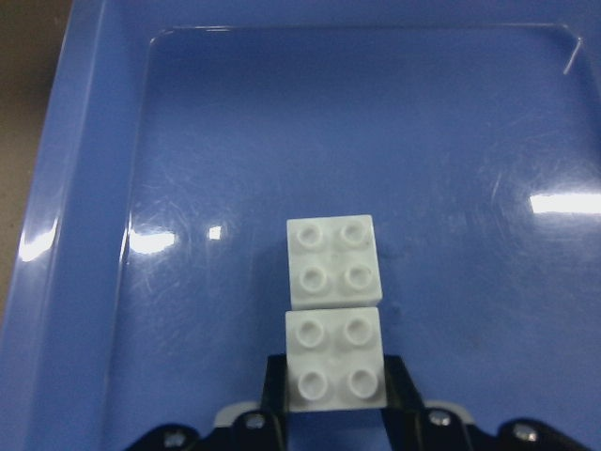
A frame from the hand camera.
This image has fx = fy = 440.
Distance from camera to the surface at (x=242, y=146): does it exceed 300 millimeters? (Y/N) N
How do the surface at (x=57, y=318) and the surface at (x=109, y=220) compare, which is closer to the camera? The surface at (x=57, y=318)
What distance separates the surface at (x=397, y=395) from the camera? 131 millimeters
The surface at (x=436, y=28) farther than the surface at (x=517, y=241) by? 42 millimeters
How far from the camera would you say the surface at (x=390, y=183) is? 192 millimeters
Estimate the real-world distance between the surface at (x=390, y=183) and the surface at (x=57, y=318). 137 millimeters
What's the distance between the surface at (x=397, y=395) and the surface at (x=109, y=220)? 125 millimeters
